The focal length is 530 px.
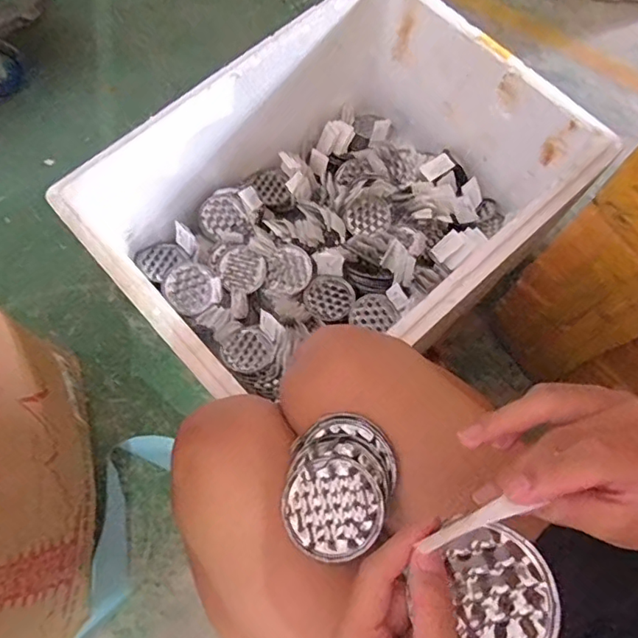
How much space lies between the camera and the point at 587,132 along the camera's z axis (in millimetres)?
681

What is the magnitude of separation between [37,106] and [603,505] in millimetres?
1147

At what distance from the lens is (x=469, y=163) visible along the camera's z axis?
0.892m

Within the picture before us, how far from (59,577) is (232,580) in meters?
0.311

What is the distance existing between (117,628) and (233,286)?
515 millimetres

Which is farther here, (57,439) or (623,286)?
(57,439)

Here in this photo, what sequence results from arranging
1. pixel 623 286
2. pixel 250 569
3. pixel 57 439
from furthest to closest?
pixel 57 439 → pixel 623 286 → pixel 250 569

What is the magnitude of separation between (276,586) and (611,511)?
24.6cm

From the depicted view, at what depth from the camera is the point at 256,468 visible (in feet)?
1.409

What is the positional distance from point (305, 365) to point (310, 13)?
1.725 ft

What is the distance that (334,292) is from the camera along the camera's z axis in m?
0.829

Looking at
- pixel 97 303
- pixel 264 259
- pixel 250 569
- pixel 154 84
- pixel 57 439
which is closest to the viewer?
pixel 250 569

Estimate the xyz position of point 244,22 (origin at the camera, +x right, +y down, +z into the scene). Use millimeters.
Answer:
(-157, -629, 1130)

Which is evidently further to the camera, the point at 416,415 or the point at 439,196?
the point at 439,196

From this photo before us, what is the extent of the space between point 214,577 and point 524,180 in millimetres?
692

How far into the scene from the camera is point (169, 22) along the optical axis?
3.683ft

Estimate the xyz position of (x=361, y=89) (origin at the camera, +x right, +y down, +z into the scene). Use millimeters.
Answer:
(77, -414, 961)

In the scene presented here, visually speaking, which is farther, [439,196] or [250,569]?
[439,196]

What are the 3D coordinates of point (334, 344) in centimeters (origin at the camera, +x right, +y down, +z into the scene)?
(1.4, 2.2, 47.1)

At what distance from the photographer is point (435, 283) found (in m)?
0.851

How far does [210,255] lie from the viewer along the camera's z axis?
0.842 m

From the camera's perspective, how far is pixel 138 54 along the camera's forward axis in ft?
3.601

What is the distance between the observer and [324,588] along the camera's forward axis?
0.404 m
